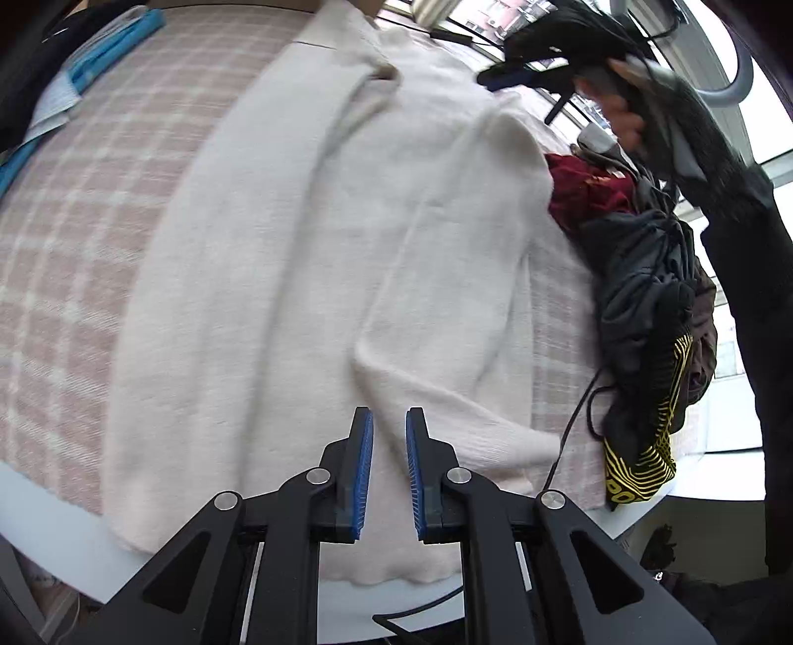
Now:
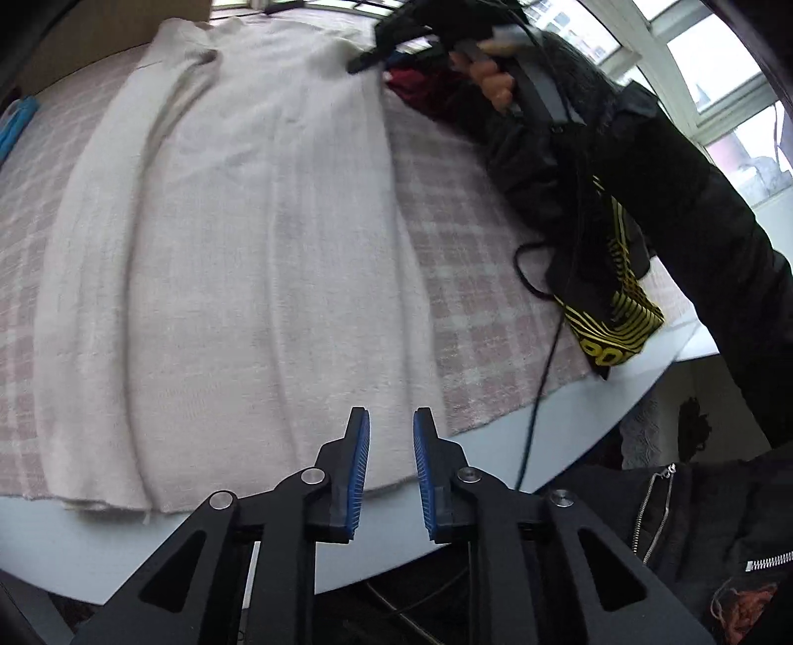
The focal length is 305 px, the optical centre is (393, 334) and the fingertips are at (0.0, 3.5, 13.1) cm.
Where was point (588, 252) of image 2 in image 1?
[643, 407]
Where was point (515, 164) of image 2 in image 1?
[622, 321]
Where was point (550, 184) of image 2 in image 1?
[639, 343]
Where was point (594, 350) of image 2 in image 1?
[615, 489]
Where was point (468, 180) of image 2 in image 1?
[579, 315]
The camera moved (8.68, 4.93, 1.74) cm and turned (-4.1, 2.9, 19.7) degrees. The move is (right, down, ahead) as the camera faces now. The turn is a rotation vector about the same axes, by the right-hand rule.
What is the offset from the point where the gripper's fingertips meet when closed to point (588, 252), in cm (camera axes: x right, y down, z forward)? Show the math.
In image 1: (643, 407)
Lens distortion: too large to triangulate
Depth ≈ 25.4 cm
Right of the camera ≈ 19.6 cm
Down from the camera ≈ -8.2 cm
Offset = (right, down, depth) - fingertips = (19.6, -8.2, 25.4) - (0.0, 3.5, 13.1) = (19.6, -11.7, 12.3) cm
Between the fingers? no
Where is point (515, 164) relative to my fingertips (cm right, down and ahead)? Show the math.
In image 1: (622, 321)
Lens distortion: too large to triangulate
Depth ≈ 23.4 cm
Right of the camera ≈ 11.3 cm
Down from the camera ≈ -15.7 cm
Offset = (right, down, depth) - fingertips = (11.3, -15.7, 23.4) - (0.0, 3.5, 13.1) = (11.3, -19.2, 10.3) cm
Between the fingers? no
